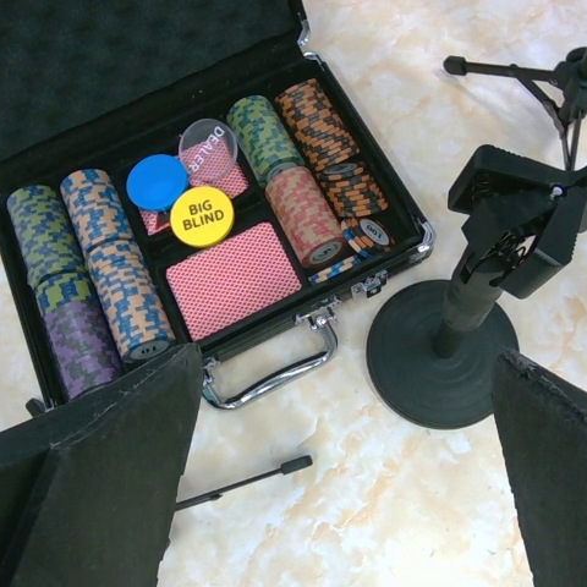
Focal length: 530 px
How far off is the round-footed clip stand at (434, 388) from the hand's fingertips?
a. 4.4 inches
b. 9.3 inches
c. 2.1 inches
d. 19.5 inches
b
